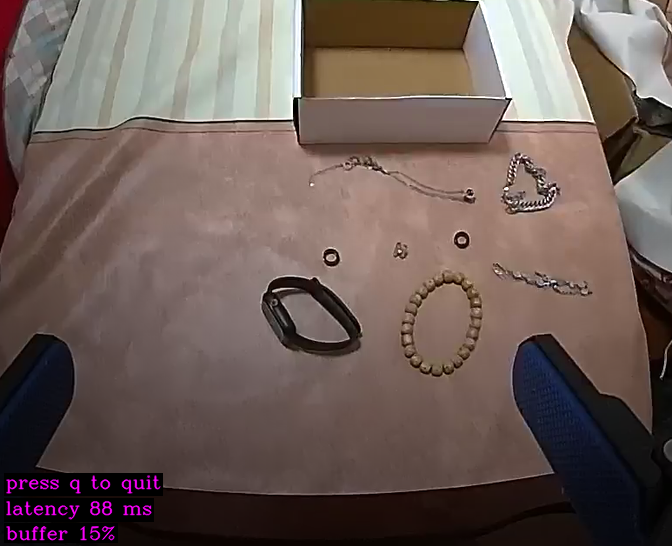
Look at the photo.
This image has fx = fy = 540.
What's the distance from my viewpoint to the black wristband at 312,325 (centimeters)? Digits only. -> 41.8
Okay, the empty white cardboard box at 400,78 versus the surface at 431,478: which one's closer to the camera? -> surface at 431,478
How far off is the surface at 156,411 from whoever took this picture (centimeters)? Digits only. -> 38.9
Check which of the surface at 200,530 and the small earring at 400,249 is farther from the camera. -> small earring at 400,249
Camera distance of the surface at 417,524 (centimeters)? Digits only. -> 38.2
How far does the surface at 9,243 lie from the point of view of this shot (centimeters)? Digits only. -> 42.3
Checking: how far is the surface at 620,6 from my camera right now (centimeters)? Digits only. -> 87.5
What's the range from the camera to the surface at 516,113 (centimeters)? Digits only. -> 49.0
